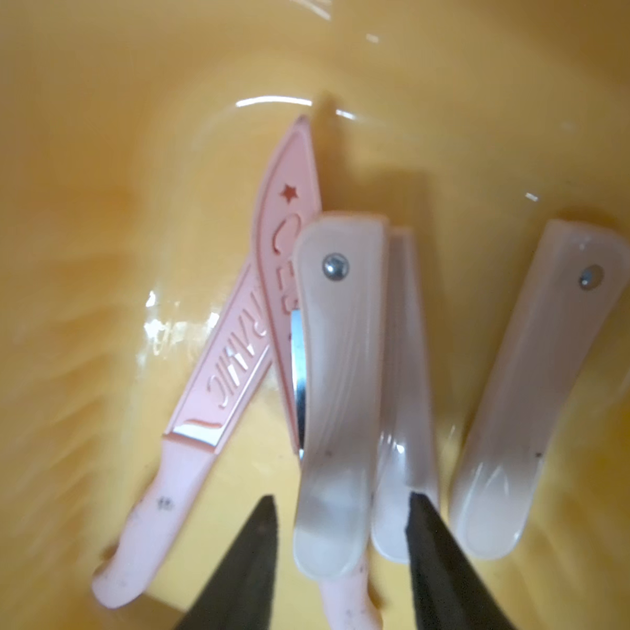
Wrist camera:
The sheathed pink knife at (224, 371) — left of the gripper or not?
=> Yes
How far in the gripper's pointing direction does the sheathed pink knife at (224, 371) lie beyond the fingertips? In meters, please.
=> Roughly 0.023 meters.
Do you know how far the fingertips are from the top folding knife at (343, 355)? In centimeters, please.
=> The top folding knife at (343, 355) is 4.5 centimeters away.
